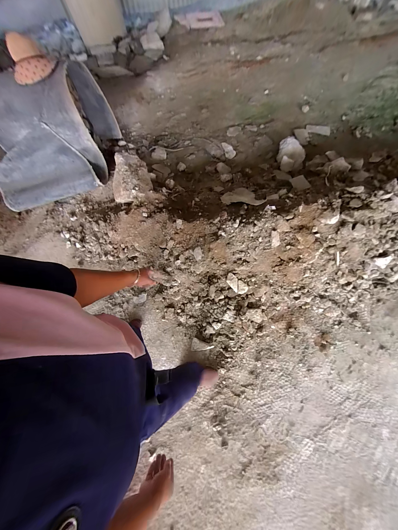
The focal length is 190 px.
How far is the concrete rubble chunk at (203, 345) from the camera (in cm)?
124.6
